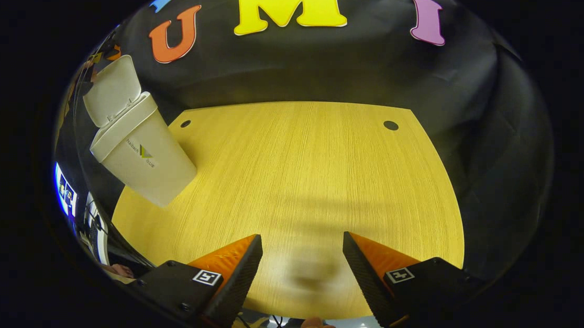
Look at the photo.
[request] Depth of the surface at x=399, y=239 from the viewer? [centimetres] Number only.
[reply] 25.9
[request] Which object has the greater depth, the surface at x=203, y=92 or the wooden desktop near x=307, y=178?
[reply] surface at x=203, y=92
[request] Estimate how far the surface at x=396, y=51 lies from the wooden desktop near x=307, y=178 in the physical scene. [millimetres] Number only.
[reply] 530
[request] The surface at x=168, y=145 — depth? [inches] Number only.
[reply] 12.1
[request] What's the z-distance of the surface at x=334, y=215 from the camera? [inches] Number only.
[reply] 12.6
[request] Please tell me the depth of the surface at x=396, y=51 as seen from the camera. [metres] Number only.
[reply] 0.333
